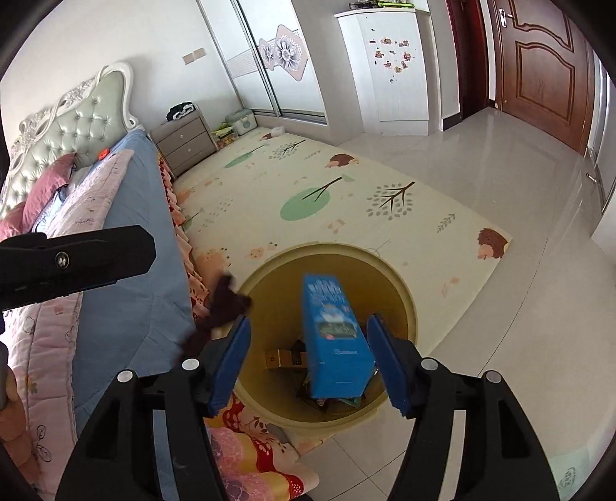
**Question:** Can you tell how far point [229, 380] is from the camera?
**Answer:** 8.0 centimetres

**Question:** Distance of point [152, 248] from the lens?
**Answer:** 7.6 centimetres

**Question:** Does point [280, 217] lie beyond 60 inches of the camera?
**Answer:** No

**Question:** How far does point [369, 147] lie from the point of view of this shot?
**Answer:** 108.1 centimetres

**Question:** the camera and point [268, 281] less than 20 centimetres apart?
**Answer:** No

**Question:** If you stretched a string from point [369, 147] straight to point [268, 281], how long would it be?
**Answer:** 99.0 centimetres

